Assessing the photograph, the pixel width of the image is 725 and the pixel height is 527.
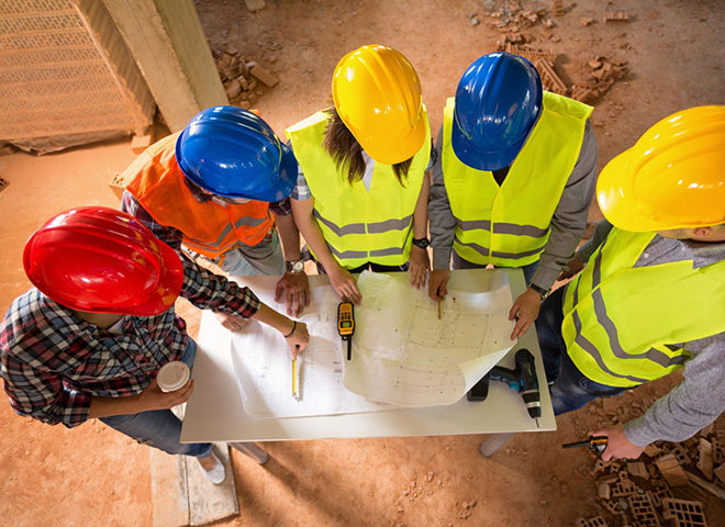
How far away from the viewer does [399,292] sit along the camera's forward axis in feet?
6.39

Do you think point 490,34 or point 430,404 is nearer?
point 430,404

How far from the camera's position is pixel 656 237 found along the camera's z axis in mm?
1411

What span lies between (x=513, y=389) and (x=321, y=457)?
154cm

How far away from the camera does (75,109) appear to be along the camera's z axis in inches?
159

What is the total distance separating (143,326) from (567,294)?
5.99 ft

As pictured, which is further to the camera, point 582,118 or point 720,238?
point 582,118

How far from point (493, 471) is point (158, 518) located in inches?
82.6

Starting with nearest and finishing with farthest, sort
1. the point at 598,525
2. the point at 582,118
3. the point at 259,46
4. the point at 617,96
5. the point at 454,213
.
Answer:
the point at 582,118 < the point at 454,213 < the point at 598,525 < the point at 617,96 < the point at 259,46

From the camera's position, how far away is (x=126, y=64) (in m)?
3.78

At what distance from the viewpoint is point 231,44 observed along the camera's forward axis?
17.7 ft

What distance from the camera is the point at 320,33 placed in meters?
5.49

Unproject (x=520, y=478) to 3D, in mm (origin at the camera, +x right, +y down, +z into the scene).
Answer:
(973, 1326, 2566)

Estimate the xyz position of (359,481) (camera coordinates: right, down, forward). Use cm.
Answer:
(-2, 137, 262)

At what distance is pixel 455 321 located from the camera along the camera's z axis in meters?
1.82

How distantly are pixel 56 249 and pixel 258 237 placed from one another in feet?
3.50

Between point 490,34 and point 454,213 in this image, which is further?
point 490,34

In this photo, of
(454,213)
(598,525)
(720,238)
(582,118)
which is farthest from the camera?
(598,525)

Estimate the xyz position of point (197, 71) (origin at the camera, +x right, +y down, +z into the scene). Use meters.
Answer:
(-1.55, -1.80, 3.90)

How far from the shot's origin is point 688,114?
1219 mm

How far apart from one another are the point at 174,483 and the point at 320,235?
1.93m

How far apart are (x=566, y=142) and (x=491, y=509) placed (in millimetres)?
2140

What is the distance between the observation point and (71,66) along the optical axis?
11.8 feet
